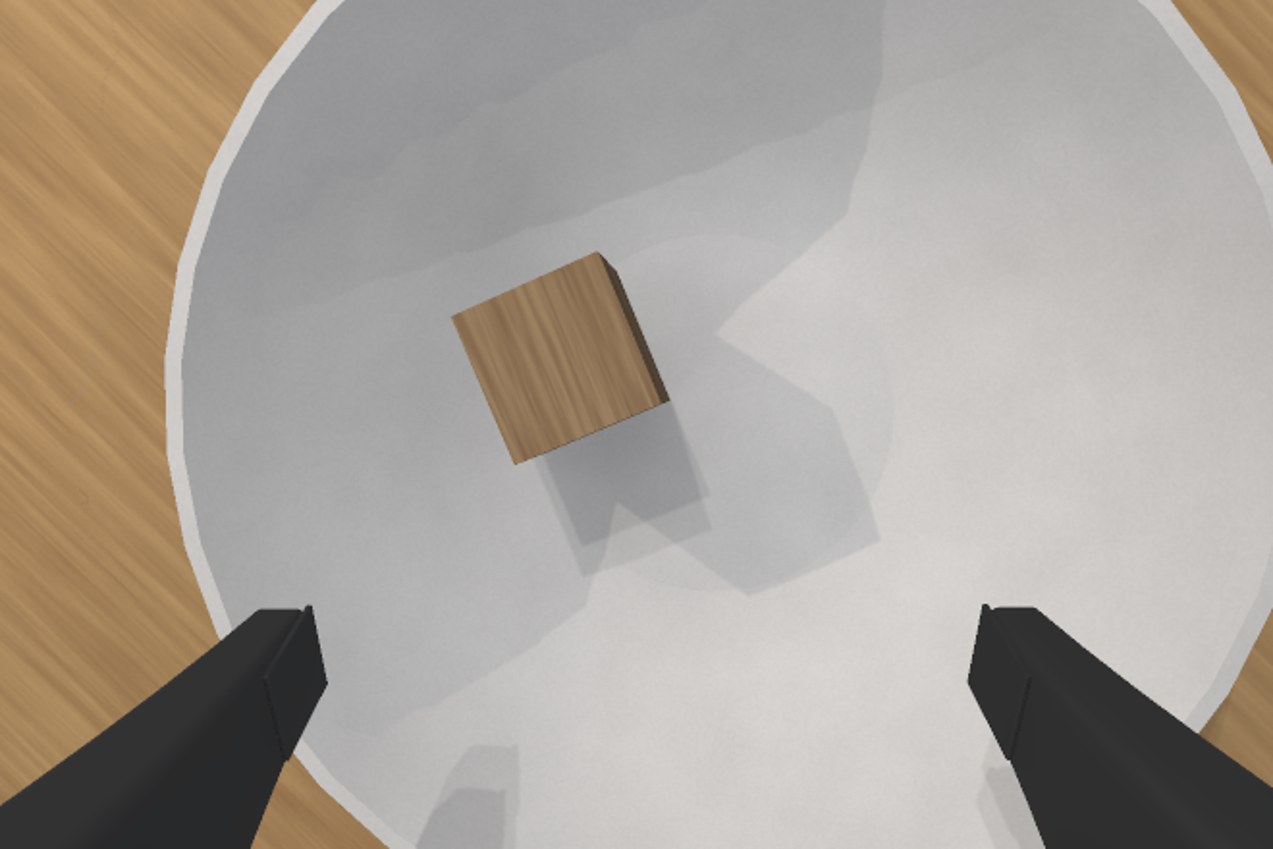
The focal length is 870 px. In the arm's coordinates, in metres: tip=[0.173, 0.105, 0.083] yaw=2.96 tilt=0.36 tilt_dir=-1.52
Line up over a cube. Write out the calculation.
Cube: at (560, 357)
Spot straight below the gripper: (675, 542)
Offset right in the image ≈ -0.020 m
Offset up in the image ≈ 0.040 m
Image right, in the arm's axes = (cos(yaw), sin(yaw)) = (cos(2.96), sin(2.96)) = (-0.984, 0.181)
Image up, in the arm's axes = (-sin(yaw), cos(yaw)) = (-0.181, -0.984)
Move = offset right × image right + offset up × image up = -0.020 × (-0.984, 0.181) + 0.040 × (-0.181, -0.984) = (0.012, -0.043) m
Goal = tip + move = (0.173, 0.105) + (0.012, -0.043) = (0.185, 0.062) m
Length of the move = √(0.012² + (-0.043)²) = 0.045 m
Lined up before moving (within 0.02 m)? 0.045 ≥ 0.02, so no
